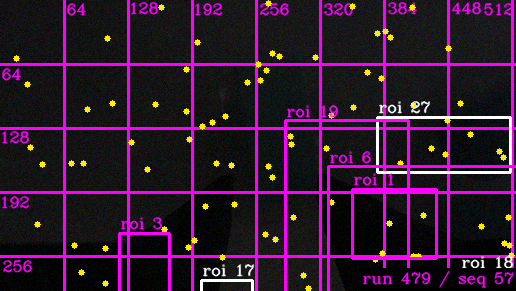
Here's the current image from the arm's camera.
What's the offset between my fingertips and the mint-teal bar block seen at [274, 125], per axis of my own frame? Left: 0.3 centimetres, up: 2.4 centimetres and forward: 1.4 centimetres.
